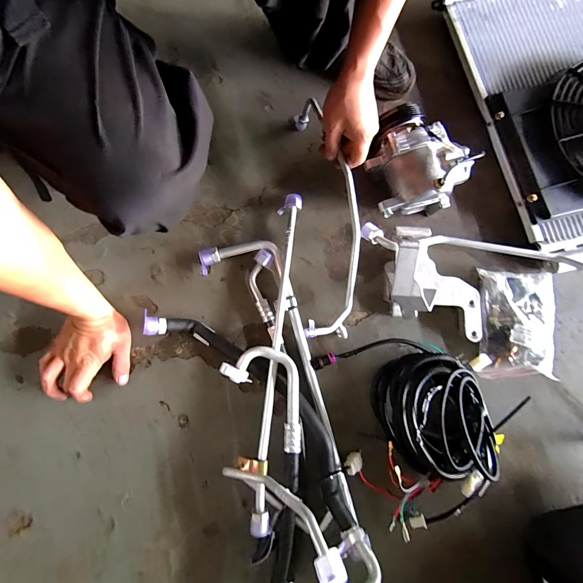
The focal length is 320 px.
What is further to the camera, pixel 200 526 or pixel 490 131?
pixel 490 131

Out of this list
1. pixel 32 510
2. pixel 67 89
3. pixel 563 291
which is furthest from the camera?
pixel 563 291

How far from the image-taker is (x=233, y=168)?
0.577 metres

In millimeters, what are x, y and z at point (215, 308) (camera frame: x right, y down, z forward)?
(-127, 27, 539)

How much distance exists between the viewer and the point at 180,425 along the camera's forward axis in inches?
20.07

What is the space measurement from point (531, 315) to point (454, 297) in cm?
12.2

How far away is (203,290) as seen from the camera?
54.3 cm

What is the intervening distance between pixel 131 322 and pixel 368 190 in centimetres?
47.3

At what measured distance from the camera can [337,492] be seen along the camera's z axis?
462 millimetres

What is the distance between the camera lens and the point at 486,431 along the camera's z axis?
18.94 inches

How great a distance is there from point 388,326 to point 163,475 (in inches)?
16.48

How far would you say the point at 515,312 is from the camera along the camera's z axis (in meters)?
0.518

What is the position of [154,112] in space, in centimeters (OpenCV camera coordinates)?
(-13.8, -18.1, 31.3)

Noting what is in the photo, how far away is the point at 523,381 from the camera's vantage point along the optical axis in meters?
0.523

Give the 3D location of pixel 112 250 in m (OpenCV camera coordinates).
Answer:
(-0.303, -0.071, 0.539)

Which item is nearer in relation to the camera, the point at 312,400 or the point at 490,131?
the point at 312,400

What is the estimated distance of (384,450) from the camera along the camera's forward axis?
0.498m

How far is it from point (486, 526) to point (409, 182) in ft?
1.740

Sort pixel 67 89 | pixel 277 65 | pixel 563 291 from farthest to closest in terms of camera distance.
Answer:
1. pixel 277 65
2. pixel 563 291
3. pixel 67 89

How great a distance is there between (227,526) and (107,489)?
18.6cm

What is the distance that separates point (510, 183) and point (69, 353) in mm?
782

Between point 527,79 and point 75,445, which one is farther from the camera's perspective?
point 527,79

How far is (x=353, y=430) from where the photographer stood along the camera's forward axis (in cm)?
51.0
